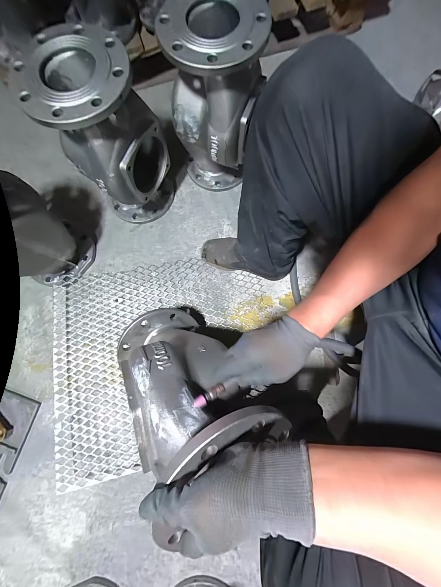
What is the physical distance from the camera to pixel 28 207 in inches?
19.24

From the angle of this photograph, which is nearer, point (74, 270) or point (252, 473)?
point (252, 473)

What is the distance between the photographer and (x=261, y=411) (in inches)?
11.47

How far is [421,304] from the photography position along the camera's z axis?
0.284 meters

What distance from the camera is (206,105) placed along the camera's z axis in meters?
0.512

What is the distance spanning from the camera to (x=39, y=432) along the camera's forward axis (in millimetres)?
633

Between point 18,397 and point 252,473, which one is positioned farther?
point 18,397

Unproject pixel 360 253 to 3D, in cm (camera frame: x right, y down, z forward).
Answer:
(17.0, -4.8, 28.0)

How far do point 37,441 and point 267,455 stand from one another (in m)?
0.720

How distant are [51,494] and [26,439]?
0.518 feet

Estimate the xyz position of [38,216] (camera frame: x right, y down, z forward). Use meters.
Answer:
(-0.398, -0.169, 0.501)

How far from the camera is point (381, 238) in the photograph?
10.49 inches

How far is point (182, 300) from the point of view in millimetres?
696

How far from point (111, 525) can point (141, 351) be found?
0.558 metres

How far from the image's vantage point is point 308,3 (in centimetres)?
75.3

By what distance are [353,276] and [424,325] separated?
0.346ft

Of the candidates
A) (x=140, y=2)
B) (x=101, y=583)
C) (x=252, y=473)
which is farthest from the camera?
(x=140, y=2)

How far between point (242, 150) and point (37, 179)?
68.4cm

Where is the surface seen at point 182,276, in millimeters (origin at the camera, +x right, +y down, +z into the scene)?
(-119, -52, 713)

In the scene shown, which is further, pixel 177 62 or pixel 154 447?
pixel 177 62

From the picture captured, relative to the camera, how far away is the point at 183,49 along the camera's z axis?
0.411 metres

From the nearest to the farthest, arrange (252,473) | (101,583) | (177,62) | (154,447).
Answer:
(252,473) → (154,447) → (177,62) → (101,583)

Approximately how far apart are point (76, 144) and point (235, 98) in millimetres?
361
